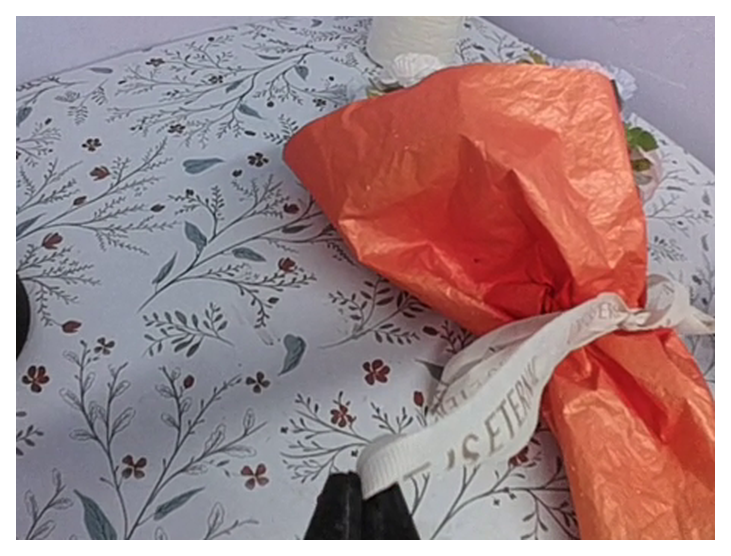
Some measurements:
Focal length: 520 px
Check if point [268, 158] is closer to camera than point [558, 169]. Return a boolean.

False

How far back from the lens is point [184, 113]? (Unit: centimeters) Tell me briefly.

Maybe 41.9 cm.

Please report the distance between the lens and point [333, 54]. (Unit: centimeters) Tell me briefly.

Roughly 53.3 cm.

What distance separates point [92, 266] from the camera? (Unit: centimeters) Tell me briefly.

Roughly 30.3 cm.

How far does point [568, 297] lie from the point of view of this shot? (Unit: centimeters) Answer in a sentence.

It's about 27.1 cm away.

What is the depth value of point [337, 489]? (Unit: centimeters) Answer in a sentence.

Its depth is about 8.7 cm.

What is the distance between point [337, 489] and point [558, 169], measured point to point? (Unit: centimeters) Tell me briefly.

Roughly 21.7 cm.

